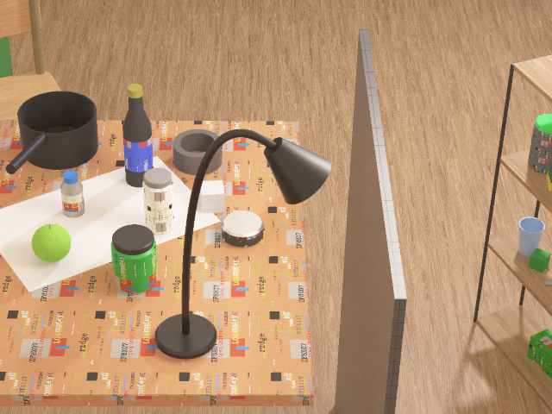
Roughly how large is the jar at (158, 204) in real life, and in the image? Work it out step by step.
Physical size ≈ 13.8 cm
Edge pixels: (157, 167), (160, 234)
Size in pixels = √((160 - 157)² + (234 - 167)²) = 67 px
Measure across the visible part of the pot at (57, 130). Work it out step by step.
Physical size ≈ 16.5 cm
Edge pixels: (19, 133), (97, 127)
Size in pixels = √((97 - 19)² + (133 - 127)²) = 78 px
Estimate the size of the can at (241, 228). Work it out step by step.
Physical size ≈ 8.3 cm
Edge pixels: (222, 228), (263, 228)
Size in pixels = 263 - 222 = 41 px
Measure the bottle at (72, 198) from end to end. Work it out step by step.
Physical size ≈ 10.2 cm
Edge pixels: (70, 170), (74, 218)
Size in pixels = √((74 - 70)² + (218 - 170)²) = 48 px
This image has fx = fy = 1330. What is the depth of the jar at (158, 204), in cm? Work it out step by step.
Distance = focal length × physical size / size in pixels = 1330 × 13.8 / 67 = 273.9 cm
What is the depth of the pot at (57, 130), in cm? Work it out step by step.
Distance = focal length × physical size / size in pixels = 1330 × 16.5 / 78 = 281.3 cm
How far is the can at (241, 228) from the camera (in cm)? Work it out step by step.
Distance = focal length × physical size / size in pixels = 1330 × 8.3 / 41 = 269.2 cm
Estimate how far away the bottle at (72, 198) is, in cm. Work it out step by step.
Distance = focal length × physical size / size in pixels = 1330 × 10.2 / 48 = 282.6 cm
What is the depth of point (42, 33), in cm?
517.5
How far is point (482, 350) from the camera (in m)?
3.795
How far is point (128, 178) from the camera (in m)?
2.823
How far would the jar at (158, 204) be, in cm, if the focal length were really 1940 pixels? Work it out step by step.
Distance = focal length × physical size / size in pixels = 1940 × 13.8 / 67 = 399.6 cm
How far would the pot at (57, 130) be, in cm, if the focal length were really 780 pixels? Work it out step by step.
Distance = focal length × physical size / size in pixels = 780 × 16.5 / 78 = 165.0 cm
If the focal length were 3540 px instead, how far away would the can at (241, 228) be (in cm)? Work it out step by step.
Distance = focal length × physical size / size in pixels = 3540 × 8.3 / 41 = 716.6 cm
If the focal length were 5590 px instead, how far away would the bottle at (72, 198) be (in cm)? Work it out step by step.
Distance = focal length × physical size / size in pixels = 5590 × 10.2 / 48 = 1187.9 cm
